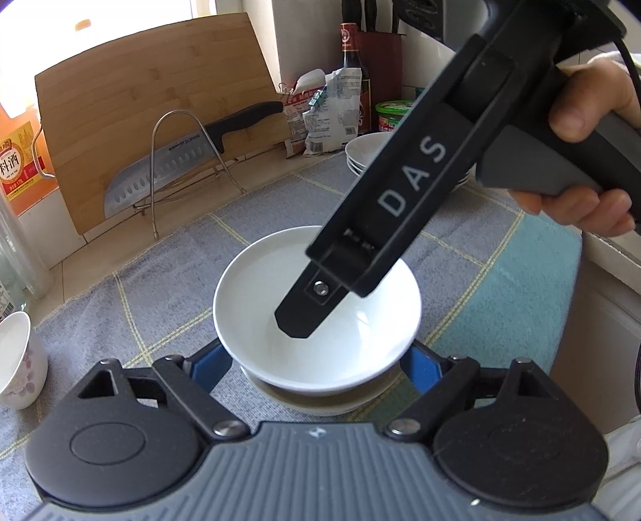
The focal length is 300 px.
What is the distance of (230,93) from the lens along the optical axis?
1.232 ft

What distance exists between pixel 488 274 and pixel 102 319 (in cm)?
40.7

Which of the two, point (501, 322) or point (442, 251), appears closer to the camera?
point (501, 322)

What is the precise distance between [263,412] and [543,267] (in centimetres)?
31.8

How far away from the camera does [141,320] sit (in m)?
0.26

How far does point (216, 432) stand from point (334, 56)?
67.9 cm

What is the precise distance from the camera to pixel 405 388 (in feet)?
0.64

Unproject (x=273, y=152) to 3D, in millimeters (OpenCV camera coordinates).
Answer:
(-86, -227, 543)

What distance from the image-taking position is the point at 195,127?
34.9cm

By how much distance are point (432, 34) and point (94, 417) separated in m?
0.21

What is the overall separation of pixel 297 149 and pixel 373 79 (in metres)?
0.22

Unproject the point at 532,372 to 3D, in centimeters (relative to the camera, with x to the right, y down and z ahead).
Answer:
(7.1, 3.4, 7.6)

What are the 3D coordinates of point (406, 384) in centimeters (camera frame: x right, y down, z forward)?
(6.4, 8.3, 19.7)

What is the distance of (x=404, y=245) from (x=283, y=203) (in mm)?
345

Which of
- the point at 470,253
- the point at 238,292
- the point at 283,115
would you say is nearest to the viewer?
the point at 238,292

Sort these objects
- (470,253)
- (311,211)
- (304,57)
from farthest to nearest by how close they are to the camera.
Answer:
(304,57) → (311,211) → (470,253)

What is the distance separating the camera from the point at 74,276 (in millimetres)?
318

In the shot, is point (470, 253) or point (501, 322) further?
point (470, 253)

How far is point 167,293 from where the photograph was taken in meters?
0.28

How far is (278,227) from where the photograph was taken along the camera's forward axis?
349mm

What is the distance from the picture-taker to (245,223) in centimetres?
36.2

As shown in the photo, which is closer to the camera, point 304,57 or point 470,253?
point 470,253

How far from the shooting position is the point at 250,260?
0.580 feet
